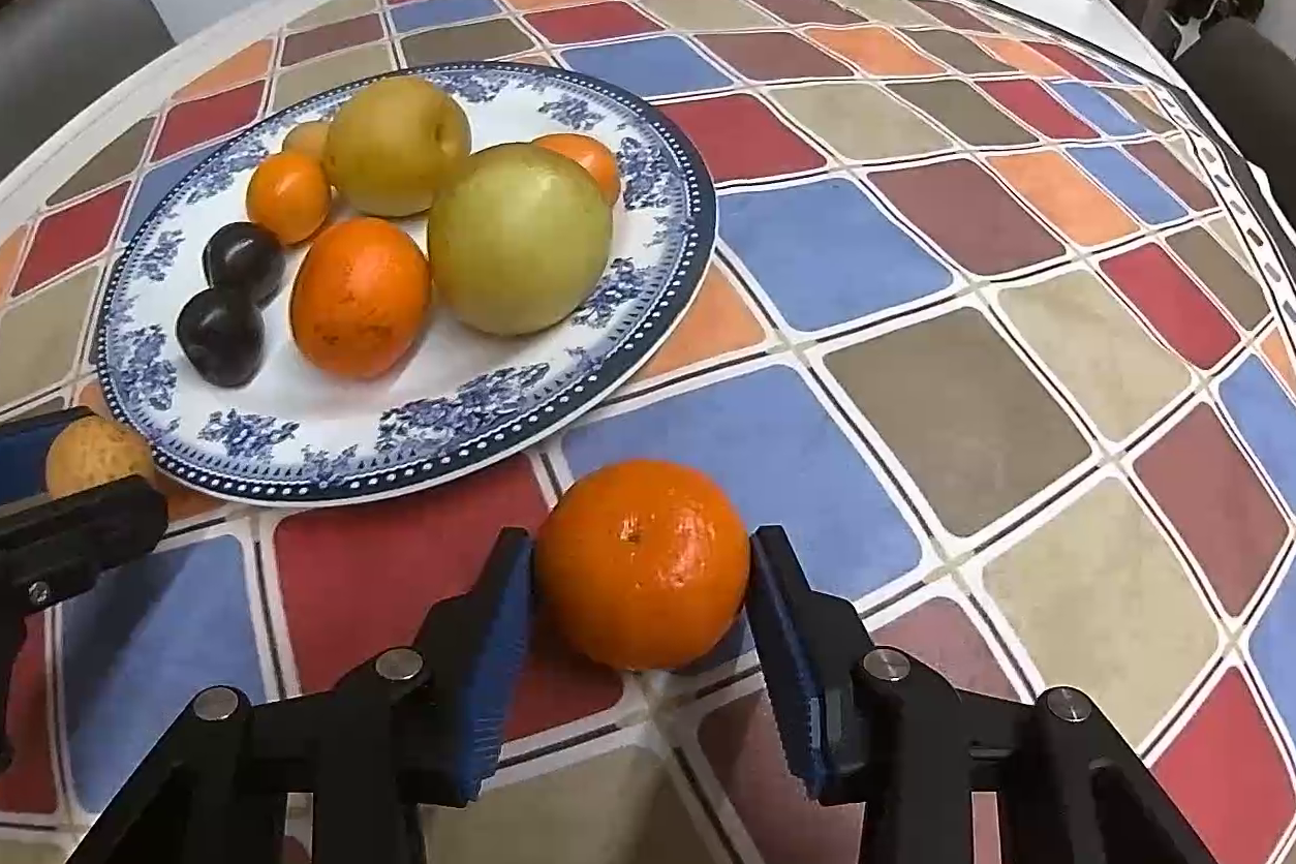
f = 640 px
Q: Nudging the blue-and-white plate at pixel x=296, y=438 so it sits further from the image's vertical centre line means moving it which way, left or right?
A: left
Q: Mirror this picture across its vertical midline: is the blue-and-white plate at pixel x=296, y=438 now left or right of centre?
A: right
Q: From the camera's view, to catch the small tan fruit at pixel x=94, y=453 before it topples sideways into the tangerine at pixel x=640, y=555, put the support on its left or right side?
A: right
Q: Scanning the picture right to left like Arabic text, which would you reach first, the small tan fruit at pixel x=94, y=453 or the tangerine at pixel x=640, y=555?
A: the tangerine
